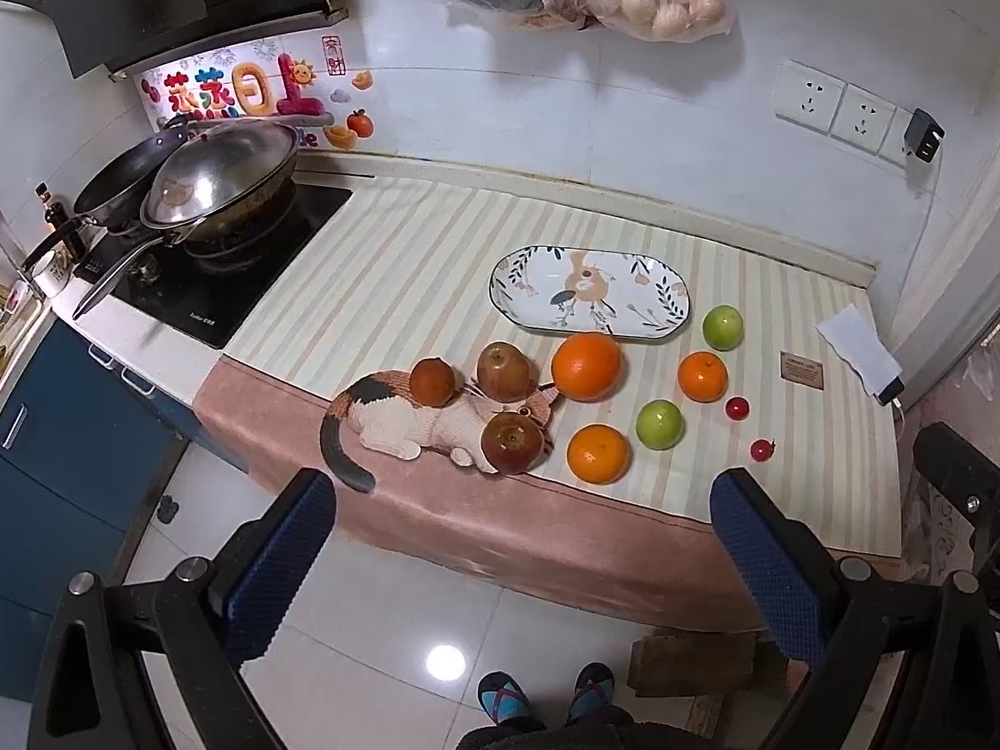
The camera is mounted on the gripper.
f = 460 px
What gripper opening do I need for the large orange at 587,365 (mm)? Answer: 80 mm.
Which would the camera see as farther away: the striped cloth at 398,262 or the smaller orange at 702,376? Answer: The striped cloth.
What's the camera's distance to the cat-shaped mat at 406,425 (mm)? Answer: 526 mm.
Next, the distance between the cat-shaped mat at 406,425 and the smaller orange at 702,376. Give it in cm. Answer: 35.8 cm.
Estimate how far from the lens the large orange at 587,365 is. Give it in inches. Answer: 19.9 in.
